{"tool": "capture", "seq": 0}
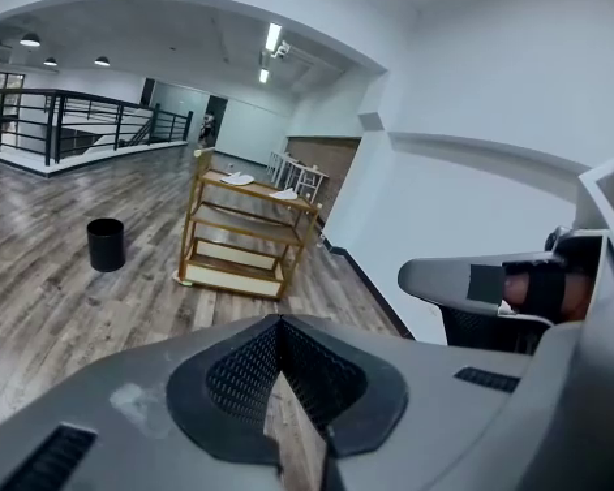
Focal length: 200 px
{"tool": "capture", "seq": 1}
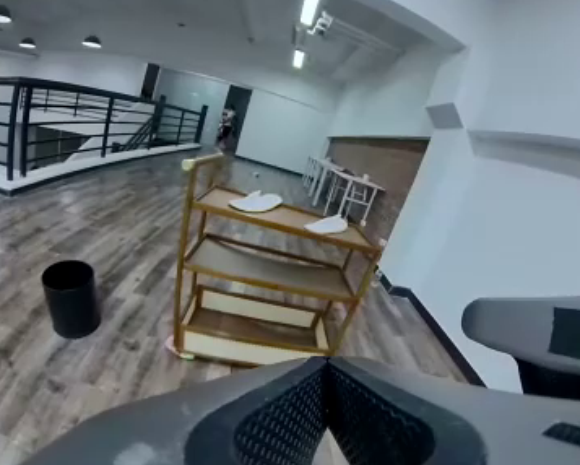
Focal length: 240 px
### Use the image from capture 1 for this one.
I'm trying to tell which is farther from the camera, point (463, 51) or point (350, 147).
Point (350, 147).

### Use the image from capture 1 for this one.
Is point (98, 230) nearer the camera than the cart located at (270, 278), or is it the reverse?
The cart located at (270, 278).

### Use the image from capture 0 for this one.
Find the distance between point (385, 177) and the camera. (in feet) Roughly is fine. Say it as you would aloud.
Seven feet.

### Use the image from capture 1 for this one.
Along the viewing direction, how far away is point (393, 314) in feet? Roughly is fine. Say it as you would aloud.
Six feet.

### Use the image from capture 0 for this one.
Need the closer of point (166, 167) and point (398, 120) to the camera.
Point (398, 120).

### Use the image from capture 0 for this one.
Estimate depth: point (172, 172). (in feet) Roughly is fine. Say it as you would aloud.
Nine feet.

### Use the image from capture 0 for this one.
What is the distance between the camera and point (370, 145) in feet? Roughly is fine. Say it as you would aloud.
Seven feet.

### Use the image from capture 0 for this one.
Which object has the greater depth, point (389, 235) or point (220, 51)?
Point (220, 51).

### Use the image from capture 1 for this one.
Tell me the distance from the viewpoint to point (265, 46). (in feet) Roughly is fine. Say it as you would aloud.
Seventeen feet.

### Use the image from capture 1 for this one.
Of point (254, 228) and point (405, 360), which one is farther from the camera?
Point (254, 228).

